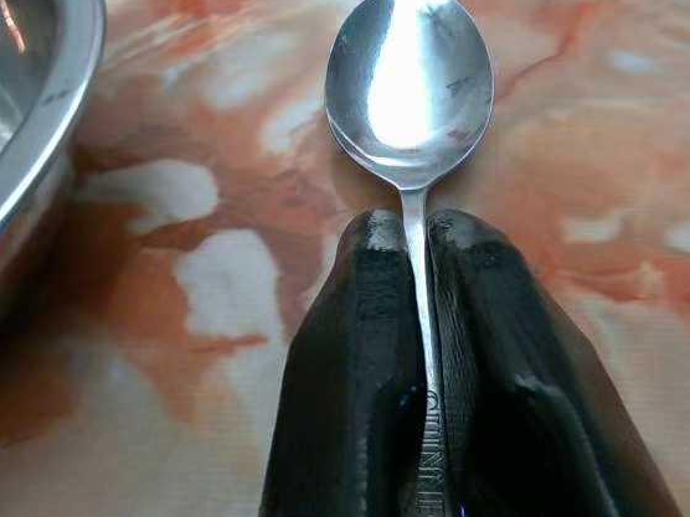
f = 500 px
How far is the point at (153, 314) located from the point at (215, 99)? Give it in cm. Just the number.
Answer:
7.0
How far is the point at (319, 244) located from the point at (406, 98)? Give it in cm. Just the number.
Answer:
4.1
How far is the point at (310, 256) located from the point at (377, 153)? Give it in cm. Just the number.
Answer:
2.9
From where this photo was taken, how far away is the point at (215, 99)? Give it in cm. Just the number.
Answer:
14.4
